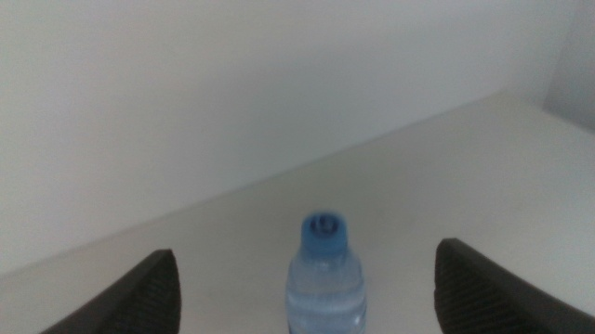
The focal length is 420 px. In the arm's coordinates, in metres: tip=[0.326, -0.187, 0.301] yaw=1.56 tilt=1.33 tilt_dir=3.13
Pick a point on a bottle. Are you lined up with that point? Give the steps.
Bottle: pixel (323, 269)
Where the gripper would land if lowered vertically: below the picture
Gap right in the picture: about 0.014 m
Gap up in the picture: about 0.134 m
Picture right, in the arm's axes = (cos(yaw), sin(yaw)) = (cos(1.56), sin(1.56)) = (0.011, 1.000)
Picture up, in the arm's axes = (-sin(yaw), cos(yaw)) = (-1.000, 0.011)
Move = gap right * picture right + gap up * picture up = 0.014 * (0.011, 1.000) + 0.134 * (-1.000, 0.011) = (-0.134, 0.015) m
Goal = tip + move = (0.326, -0.187) + (-0.134, 0.015) = (0.192, -0.172) m
Distance to move = sqrt((-0.134)^2 + 0.015^2) = 0.135 m
Lined up (within 0.02 m)? 0.135 >= 0.02, so no
